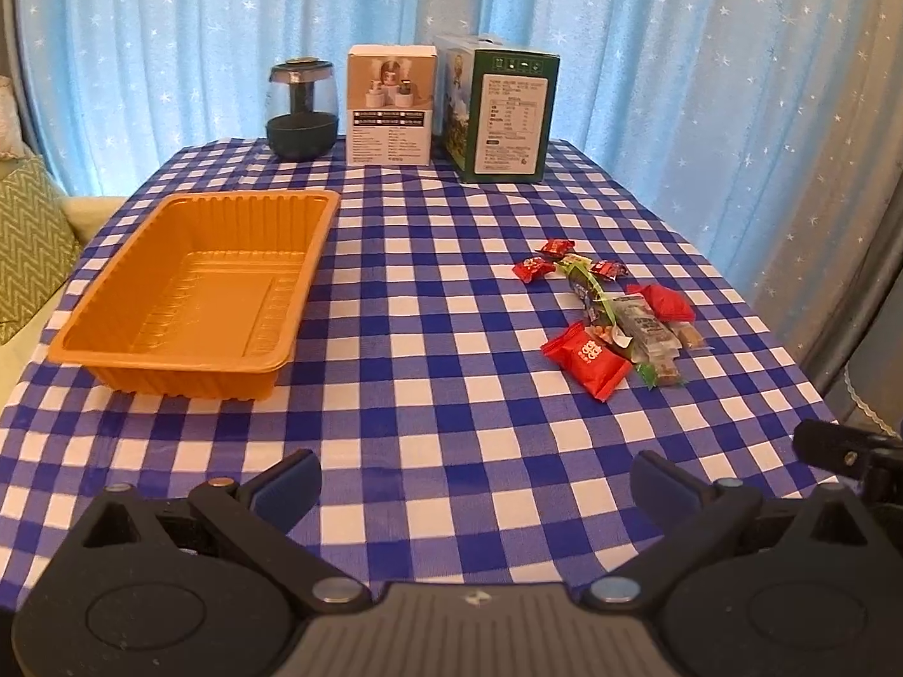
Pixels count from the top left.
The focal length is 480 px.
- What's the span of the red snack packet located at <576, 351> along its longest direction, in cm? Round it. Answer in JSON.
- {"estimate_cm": 6}
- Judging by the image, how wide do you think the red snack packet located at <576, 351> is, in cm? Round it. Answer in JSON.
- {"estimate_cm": 4}
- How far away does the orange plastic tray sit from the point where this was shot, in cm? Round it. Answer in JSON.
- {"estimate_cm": 40}
